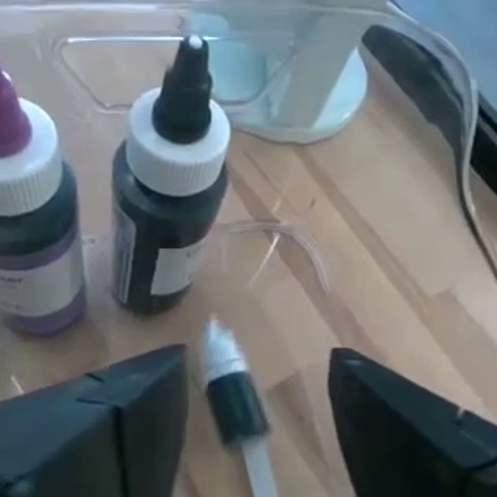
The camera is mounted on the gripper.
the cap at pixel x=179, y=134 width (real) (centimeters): 2.6
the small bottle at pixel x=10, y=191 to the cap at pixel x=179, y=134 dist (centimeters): 4.4
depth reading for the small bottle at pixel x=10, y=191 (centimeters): 12.0
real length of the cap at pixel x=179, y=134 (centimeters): 4.0
